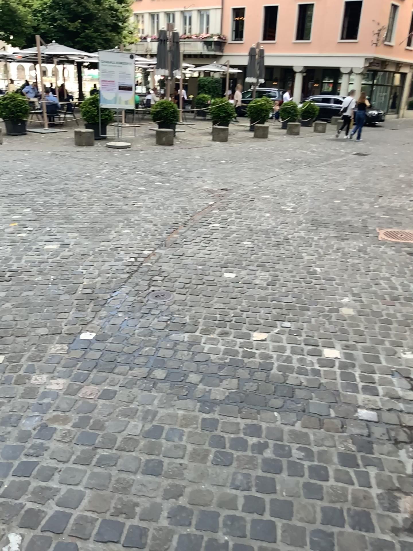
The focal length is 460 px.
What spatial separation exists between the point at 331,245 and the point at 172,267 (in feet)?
5.94

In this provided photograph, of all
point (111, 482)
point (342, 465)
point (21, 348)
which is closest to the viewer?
point (111, 482)

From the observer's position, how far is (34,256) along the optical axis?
14.4 feet

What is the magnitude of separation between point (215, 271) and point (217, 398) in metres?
1.87

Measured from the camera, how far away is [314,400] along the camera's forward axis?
2395 millimetres

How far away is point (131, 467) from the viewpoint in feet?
6.28

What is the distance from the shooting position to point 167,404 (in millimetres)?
2338

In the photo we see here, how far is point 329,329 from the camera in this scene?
10.4ft

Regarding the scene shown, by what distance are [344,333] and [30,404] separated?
79.3 inches

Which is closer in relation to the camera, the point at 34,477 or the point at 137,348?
the point at 34,477

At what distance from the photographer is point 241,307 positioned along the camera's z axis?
3457 millimetres

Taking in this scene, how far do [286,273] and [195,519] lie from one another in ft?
8.96

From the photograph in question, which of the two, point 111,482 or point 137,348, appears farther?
point 137,348

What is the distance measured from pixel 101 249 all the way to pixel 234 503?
3259 millimetres

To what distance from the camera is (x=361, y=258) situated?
181 inches

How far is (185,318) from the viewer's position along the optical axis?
3268mm

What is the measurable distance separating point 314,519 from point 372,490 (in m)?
0.30

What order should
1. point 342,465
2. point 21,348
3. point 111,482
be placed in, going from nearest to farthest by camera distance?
point 111,482, point 342,465, point 21,348

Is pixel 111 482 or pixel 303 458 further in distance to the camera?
pixel 303 458

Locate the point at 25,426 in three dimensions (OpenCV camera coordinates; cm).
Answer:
(-84, 73, 214)

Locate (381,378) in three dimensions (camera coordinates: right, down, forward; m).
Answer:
(0.99, 0.62, 2.58)

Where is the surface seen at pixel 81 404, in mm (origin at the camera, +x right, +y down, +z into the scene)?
(-626, 682, 2307)

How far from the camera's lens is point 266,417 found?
7.40ft
